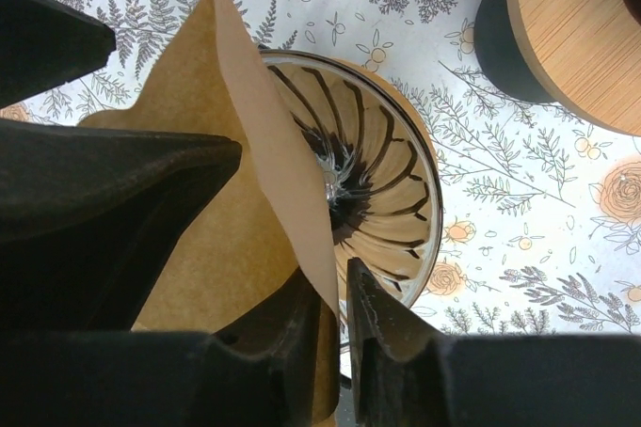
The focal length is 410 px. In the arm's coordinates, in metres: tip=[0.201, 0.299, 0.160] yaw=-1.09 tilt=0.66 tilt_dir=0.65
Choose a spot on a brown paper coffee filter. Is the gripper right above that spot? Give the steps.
Brown paper coffee filter: pixel (257, 234)
Spot straight below the gripper: (361, 193)
Gap right in the picture ≈ -0.020 m
Gap up in the picture ≈ 0.018 m (measured in the arm's xy plane; from this camera angle, the point appears below the landing spot)
Picture right, in the arm's axes = (cos(yaw), sin(yaw)) = (cos(-1.09), sin(-1.09)) = (0.462, -0.887)
Picture up, in the arm's axes = (-sin(yaw), cos(yaw)) = (0.887, 0.462)
Move = gap right × picture right + gap up × picture up = -0.020 × (0.462, -0.887) + 0.018 × (0.887, 0.462) = (0.007, 0.026) m
Goal = tip + move = (0.201, 0.299) + (0.007, 0.026) = (0.208, 0.325) m
Length of the move = √(0.007² + 0.026²) = 0.027 m
Lined up (within 0.02 m)? 0.027 ≥ 0.02, so no
